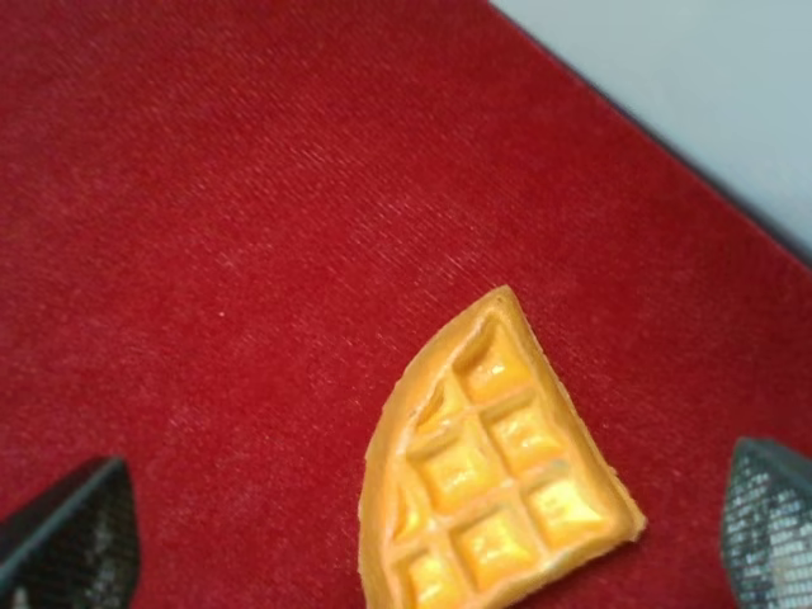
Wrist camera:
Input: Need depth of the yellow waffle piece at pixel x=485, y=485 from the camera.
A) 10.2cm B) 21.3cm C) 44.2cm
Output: B)
